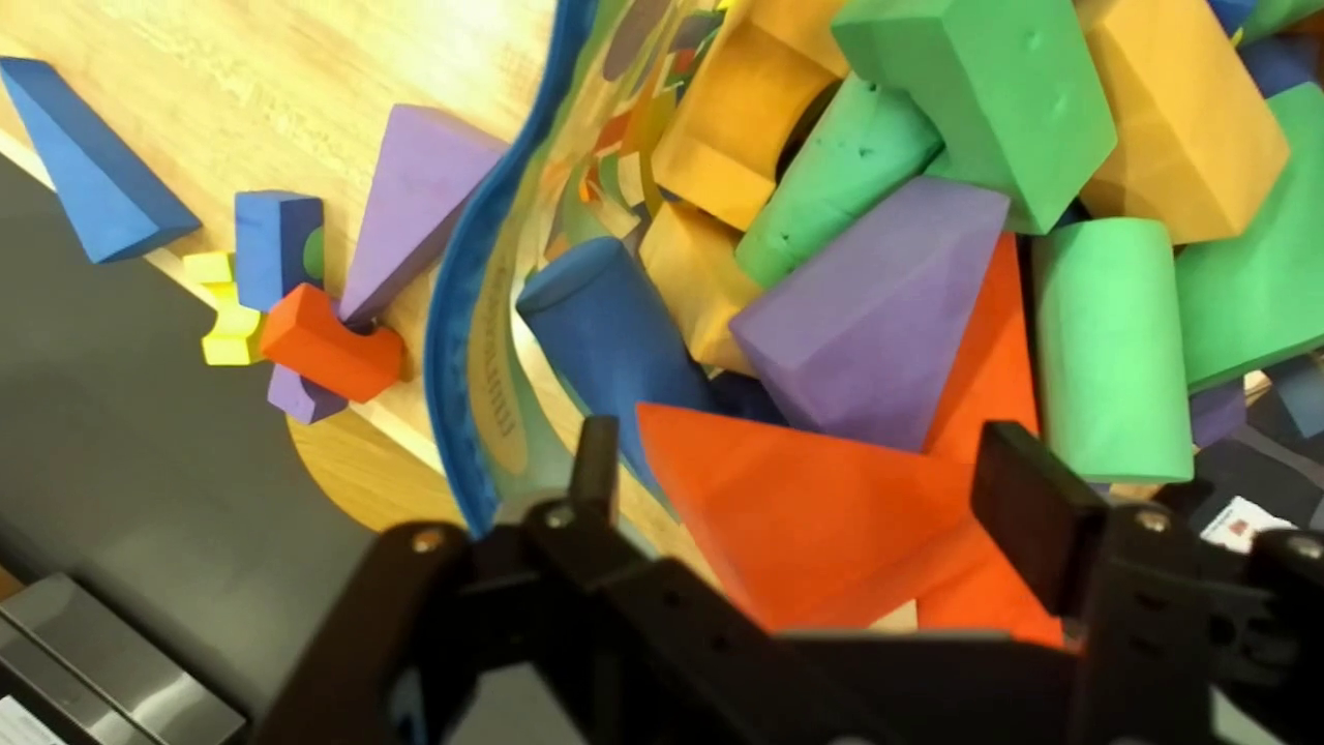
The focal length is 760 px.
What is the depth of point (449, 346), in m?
0.183
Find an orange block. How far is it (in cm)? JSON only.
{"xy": [347, 360], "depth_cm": 46.7}
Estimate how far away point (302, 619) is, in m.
1.989
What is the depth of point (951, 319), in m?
0.205
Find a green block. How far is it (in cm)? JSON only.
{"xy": [1105, 277], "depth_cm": 21.4}
